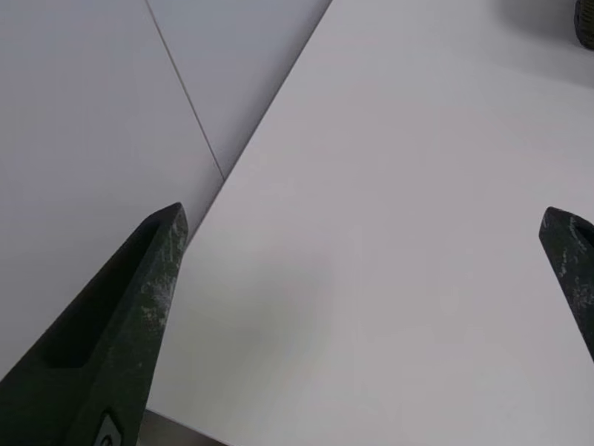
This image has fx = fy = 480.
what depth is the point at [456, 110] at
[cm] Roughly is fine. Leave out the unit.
42
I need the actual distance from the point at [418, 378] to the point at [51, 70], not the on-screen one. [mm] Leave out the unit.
278
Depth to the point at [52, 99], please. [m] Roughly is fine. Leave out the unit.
0.25
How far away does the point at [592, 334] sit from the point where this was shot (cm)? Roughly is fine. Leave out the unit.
10
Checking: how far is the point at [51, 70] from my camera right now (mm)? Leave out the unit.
243
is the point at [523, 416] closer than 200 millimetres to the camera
nope
